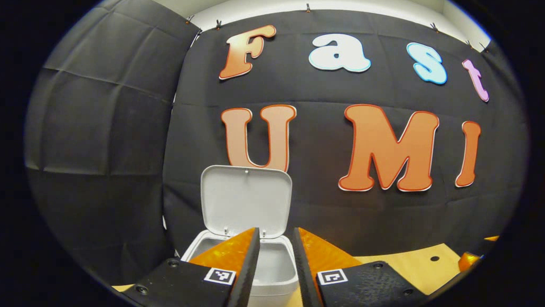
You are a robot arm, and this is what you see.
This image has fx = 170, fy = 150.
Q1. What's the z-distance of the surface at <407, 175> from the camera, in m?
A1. 0.446 metres

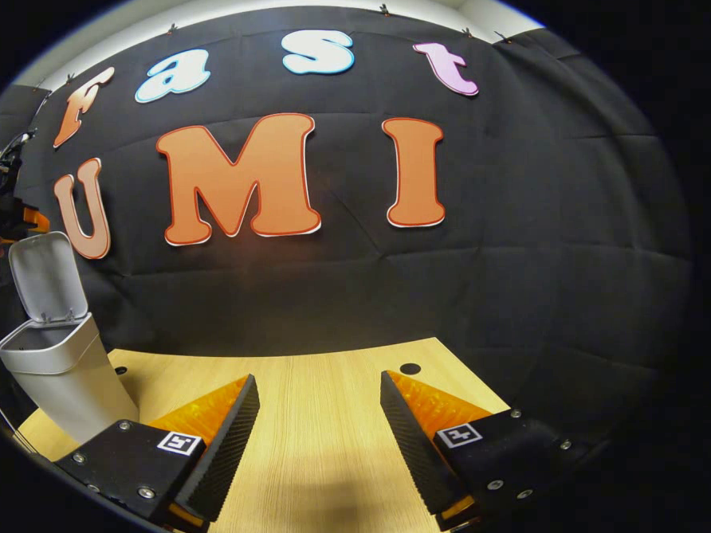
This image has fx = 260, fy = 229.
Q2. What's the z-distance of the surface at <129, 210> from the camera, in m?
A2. 0.432 metres

